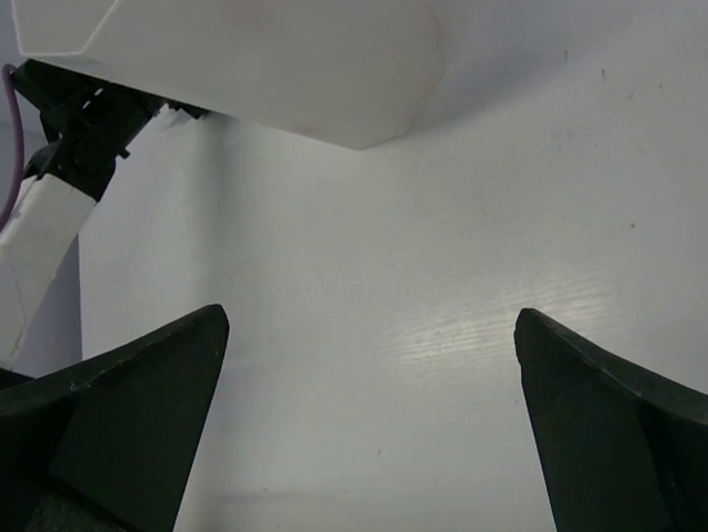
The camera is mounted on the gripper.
### For this image, determine the depth of the surface at <118, 255>.
[A] 0.789 meters
[B] 0.418 meters
[A] 0.789 meters

### From the camera's viewpoint, is the surface at <328, 194> closer in than the surface at <562, 134>?
[A] No
[B] Yes
[A] No

### What distance separates the surface at <161, 386> from the camera?
[A] 0.163 meters
[B] 0.054 meters
[C] 0.078 meters
[D] 0.113 meters
[D] 0.113 meters

### Does the surface at <404, 372> lie beyond 0.27 meters of the camera?
[A] Yes
[B] No
[A] Yes

### Kindly provide the distance between the surface at <118, 255> and the surface at <203, 371>.
[A] 1.353 meters
[B] 0.727 meters
[C] 4.681 meters
[D] 2.517 meters
[B] 0.727 meters

